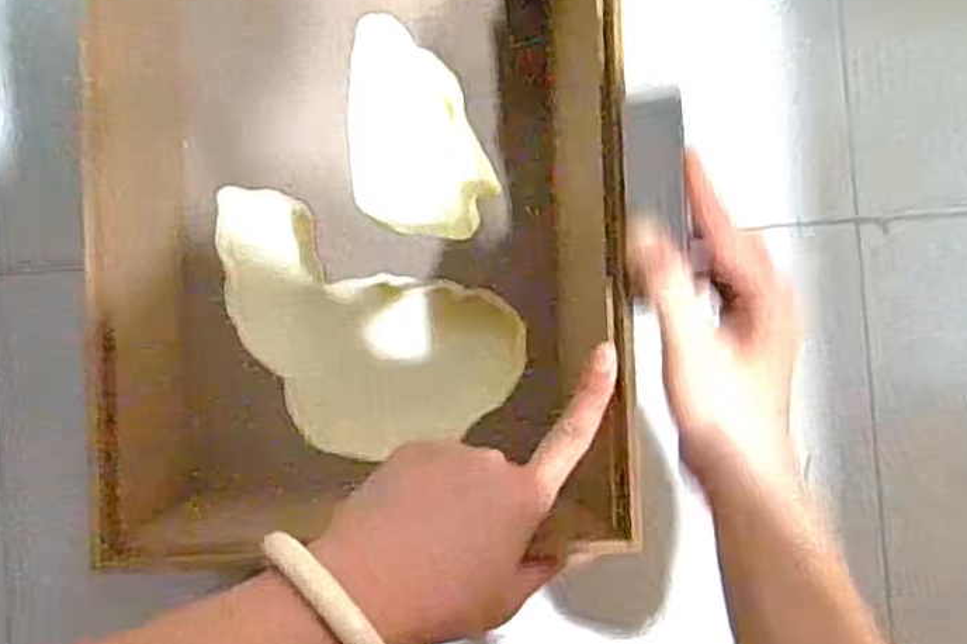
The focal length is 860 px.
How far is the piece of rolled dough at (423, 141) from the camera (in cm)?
55.5
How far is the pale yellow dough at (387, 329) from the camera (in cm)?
55.6
